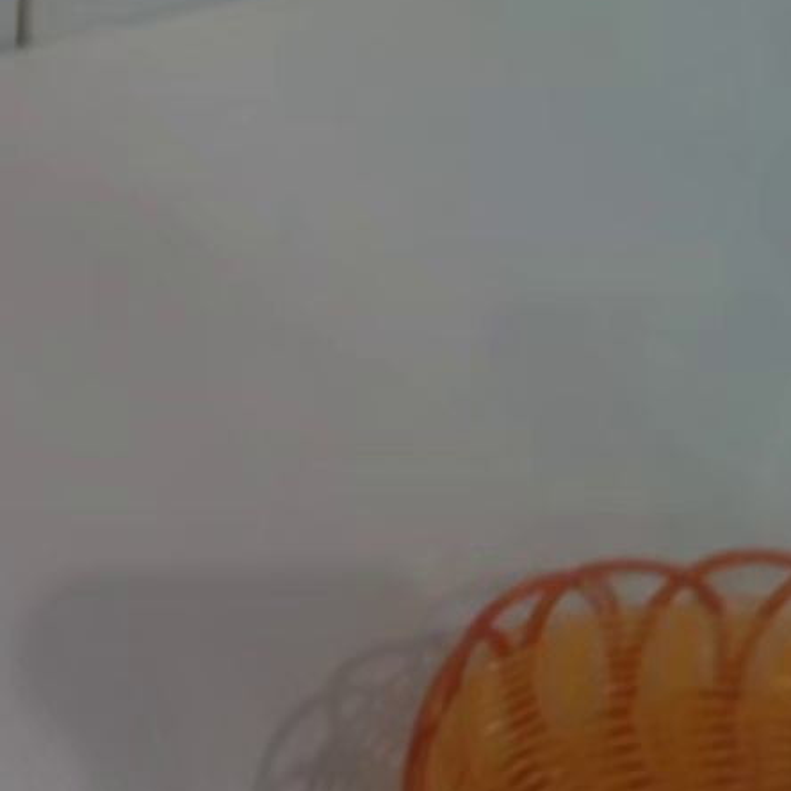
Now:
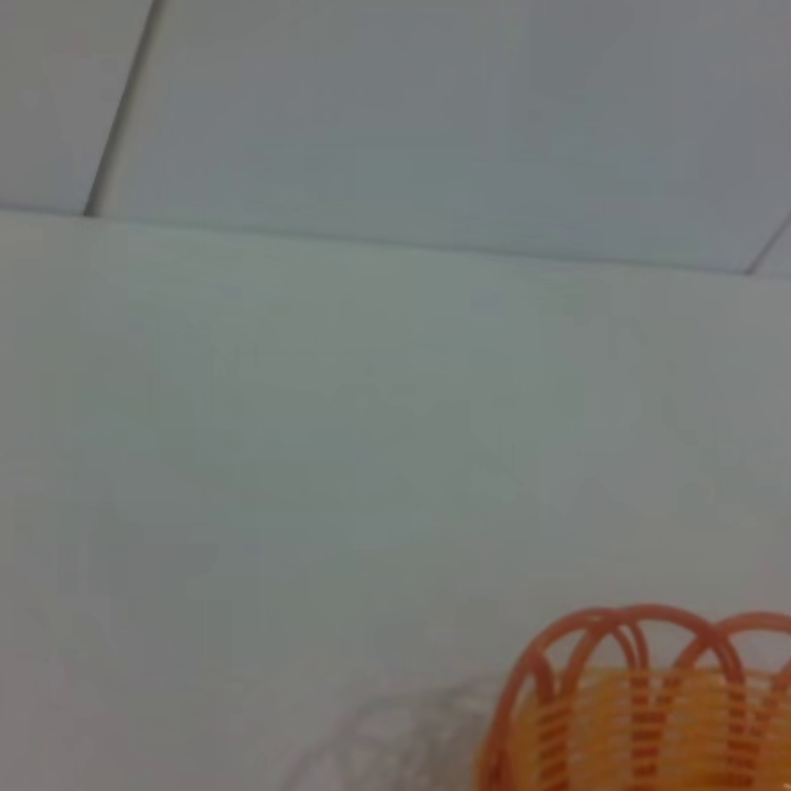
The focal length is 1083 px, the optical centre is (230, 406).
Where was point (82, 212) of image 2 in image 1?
[16, 42]
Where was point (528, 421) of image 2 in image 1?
[462, 128]
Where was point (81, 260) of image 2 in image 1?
[30, 93]
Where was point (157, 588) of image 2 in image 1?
[179, 387]
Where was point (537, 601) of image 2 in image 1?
[487, 302]
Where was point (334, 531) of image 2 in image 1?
[309, 293]
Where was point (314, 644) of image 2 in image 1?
[312, 396]
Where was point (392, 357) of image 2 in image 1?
[330, 101]
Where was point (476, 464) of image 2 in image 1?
[421, 188]
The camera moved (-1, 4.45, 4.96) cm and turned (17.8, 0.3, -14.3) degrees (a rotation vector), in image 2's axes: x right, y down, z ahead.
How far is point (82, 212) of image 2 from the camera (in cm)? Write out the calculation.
Same point in image 1: (16, 42)
Lens distortion: small
Without the rotation = (16, 42) rotated by (-17.8, -0.3, 14.3) degrees = (73, 349)
Shift in y = 349 - 212 = 137 px
Pixels from centre = 349 - 406 = -57 px
Depth = (focal length * move down - pixels from centre * move ahead) / shift = (1083 * 4.45 - (-57) * 4.96) / 137 = (4819.35 - (-282.72)) / 137 = 5102.07 / 137 = 37.2 cm
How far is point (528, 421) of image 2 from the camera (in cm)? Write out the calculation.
Same point in image 1: (462, 128)
Lens distortion: small
Without the rotation = (462, 128) rotated by (-17.8, -0.3, 14.3) degrees = (470, 530)
Shift in y = 530 - 421 = 109 px
Pixels from centre = 530 - 406 = 124 px
Depth = (focal length * move down - pixels from centre * move ahead) / shift = (1083 * 4.45 - 124 * 4.96) / 109 = (4819.35 - 615.04) / 109 = 4204.31 / 109 = 38.6 cm
